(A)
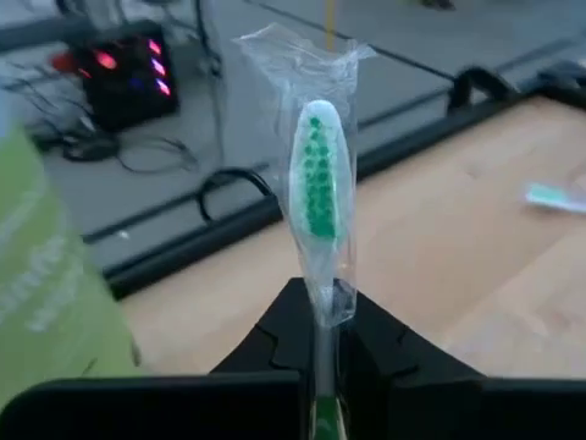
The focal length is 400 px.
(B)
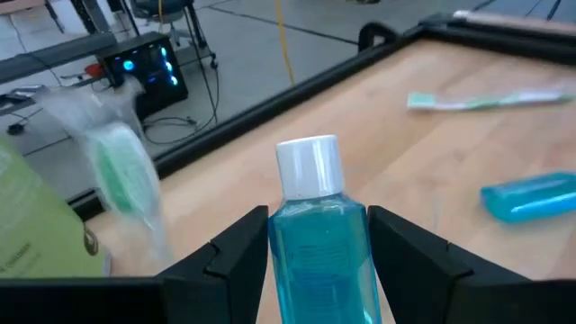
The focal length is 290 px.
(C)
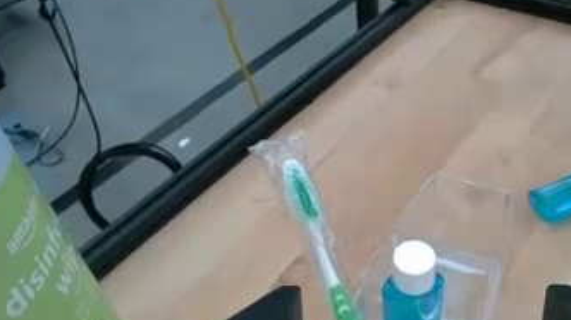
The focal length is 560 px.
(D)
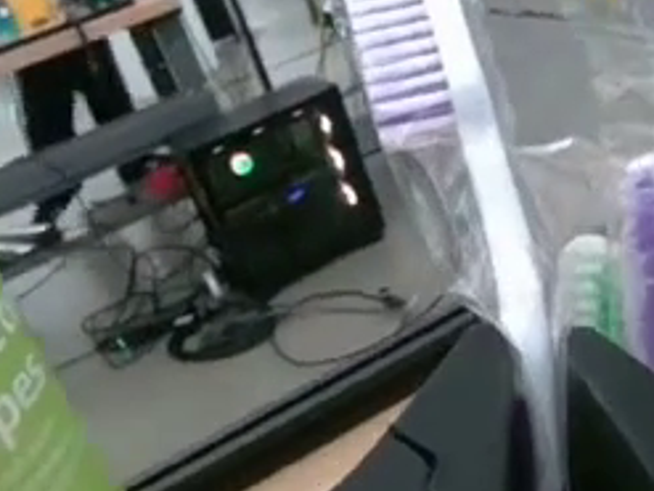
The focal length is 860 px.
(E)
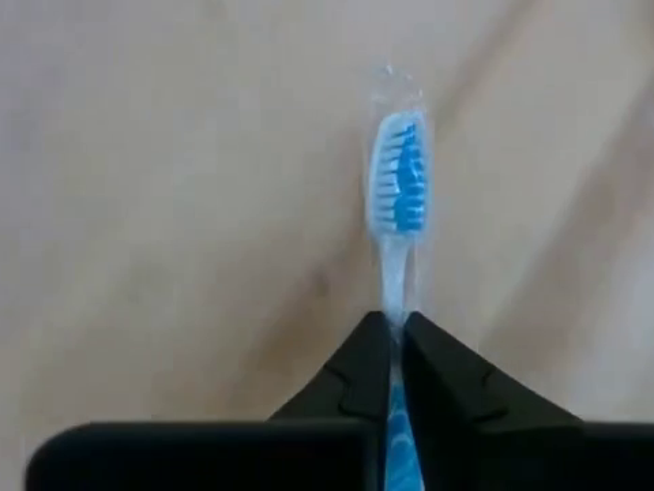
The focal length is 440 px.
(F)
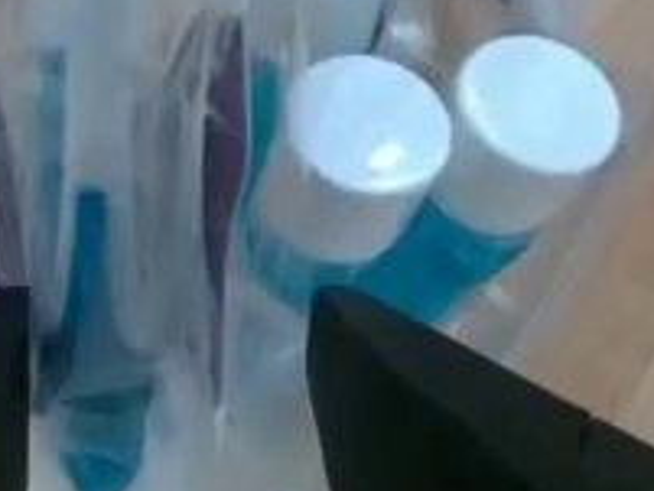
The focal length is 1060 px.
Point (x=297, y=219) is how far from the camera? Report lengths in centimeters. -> 14
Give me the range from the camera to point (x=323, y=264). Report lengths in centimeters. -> 15
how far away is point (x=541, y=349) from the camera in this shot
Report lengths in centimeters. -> 25
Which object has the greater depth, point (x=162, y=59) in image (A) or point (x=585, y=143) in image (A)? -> point (x=162, y=59) in image (A)
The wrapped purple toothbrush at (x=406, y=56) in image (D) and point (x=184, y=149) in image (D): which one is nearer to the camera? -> wrapped purple toothbrush at (x=406, y=56) in image (D)
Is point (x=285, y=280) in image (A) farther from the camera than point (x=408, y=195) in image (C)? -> no
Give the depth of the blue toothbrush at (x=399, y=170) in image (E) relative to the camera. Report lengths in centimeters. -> 11
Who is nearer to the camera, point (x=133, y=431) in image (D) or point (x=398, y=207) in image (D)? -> point (x=133, y=431) in image (D)
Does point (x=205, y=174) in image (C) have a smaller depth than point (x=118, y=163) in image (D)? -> yes
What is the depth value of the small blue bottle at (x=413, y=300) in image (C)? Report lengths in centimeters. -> 31
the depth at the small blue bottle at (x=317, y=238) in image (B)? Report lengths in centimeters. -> 9
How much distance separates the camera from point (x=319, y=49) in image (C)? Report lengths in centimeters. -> 233
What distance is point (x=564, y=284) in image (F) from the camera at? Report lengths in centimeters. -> 25
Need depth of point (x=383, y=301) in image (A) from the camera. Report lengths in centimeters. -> 29
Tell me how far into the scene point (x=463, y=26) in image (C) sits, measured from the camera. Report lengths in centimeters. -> 65
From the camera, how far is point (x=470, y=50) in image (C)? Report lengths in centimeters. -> 61
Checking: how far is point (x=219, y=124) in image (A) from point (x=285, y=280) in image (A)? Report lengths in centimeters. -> 208
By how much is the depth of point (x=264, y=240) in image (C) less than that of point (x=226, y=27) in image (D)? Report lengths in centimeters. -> 247
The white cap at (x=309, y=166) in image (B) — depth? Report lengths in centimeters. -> 10
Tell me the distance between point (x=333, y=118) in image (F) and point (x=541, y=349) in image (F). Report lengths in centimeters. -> 12
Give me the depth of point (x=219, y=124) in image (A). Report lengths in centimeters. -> 225
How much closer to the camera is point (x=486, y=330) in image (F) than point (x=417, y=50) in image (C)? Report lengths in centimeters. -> 38
